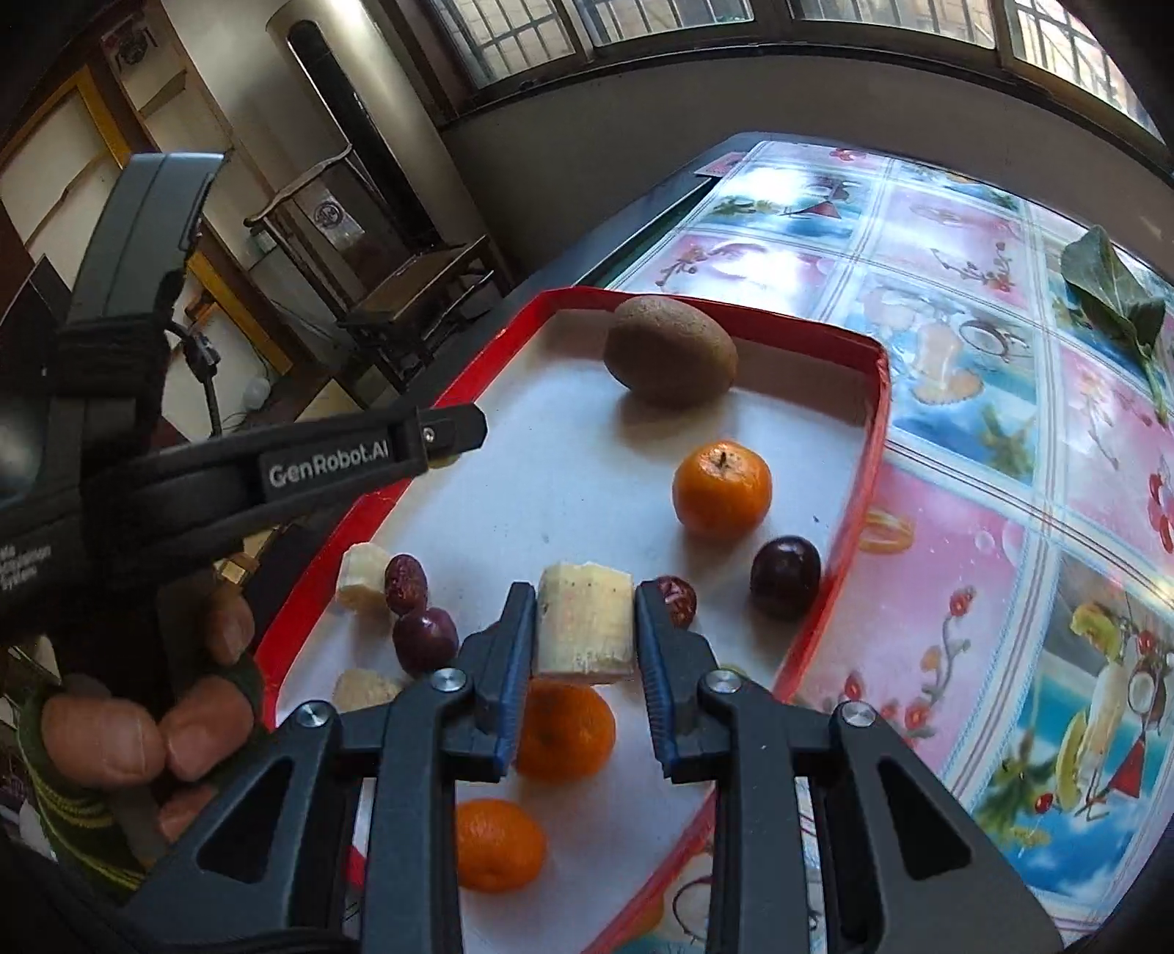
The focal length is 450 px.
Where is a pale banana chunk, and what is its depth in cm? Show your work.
Location: (585, 604)
Endpoints: (582, 682), (591, 563)
Apparent span = sqrt((591 - 582)^2 + (682 - 563)^2) = 119 px
Physical span: about 3.0 cm
Distance = focal length * physical span / apparent span = 450 * 3.0 / 119 = 11.3 cm
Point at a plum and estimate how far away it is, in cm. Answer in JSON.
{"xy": [425, 641], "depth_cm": 15.6}
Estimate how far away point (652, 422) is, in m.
0.207
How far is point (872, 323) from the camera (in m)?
0.200
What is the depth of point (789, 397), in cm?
18.9
